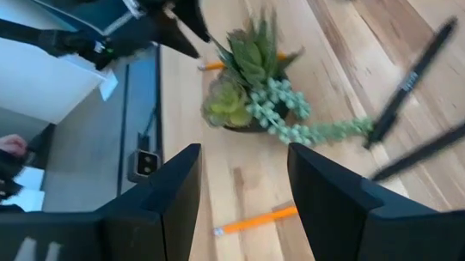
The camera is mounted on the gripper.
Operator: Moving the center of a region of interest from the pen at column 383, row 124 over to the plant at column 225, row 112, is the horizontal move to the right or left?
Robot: left
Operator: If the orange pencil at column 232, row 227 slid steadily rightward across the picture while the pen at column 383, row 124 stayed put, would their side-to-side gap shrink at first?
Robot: yes
